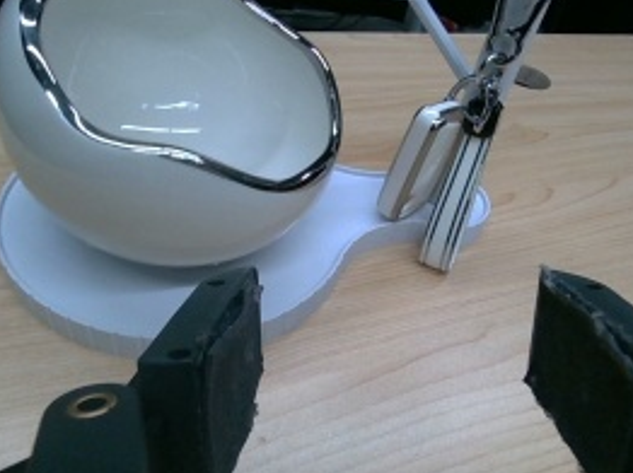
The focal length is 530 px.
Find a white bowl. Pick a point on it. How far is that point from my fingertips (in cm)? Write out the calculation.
Where the fingertips would meet: at (392, 312), depth ≈ 11.4 cm
White bowl: at (167, 104), depth ≈ 25.3 cm
Ahead = object depth - fingertip depth = 25.3 - 11.4 = 13.9 cm
Right of the fingertips ≈ -9.7 cm
Down from the fingertips ≈ -9.1 cm
Total distance = √(ahead² + right² + down²) = √(13.9² + (-9.7)² + (-9.1)²) = 19.2 cm
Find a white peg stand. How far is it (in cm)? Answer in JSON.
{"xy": [105, 298], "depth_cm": 22.0}
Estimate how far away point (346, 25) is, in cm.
205.8
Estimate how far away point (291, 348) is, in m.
0.235
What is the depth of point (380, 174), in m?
0.311
